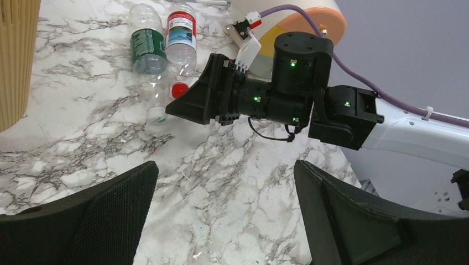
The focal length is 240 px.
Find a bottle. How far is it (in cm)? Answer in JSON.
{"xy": [181, 38], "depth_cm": 47.0}
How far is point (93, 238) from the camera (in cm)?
8.1
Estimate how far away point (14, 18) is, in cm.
18.7
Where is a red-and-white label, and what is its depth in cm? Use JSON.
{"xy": [181, 21], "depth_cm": 49.0}
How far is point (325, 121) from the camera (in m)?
0.302
